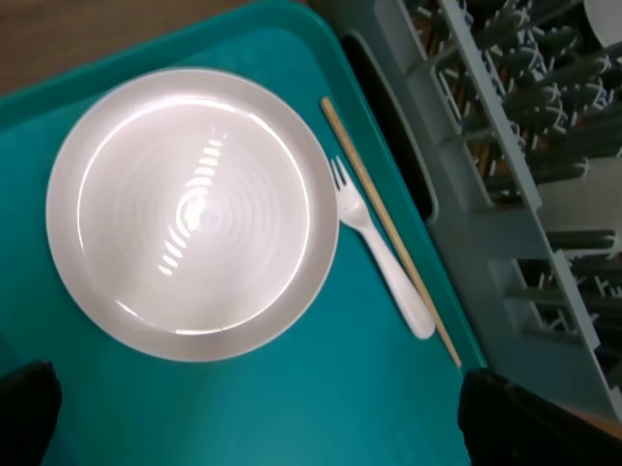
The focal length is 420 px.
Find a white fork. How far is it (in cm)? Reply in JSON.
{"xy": [355, 218], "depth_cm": 31.3}
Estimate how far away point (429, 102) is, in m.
0.276
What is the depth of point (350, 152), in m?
0.315
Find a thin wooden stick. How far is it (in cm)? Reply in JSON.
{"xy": [327, 104], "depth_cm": 31.1}
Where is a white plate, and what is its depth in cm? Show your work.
Location: (191, 205)
Edges: (192, 69), (192, 360)
Span in pixels = 360 - 69 = 291 px
True span ≈ 18.6 cm
Depth = focal length * true span / span in pixels = 420 * 18.6 / 291 = 26.8 cm
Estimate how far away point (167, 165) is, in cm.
27.8
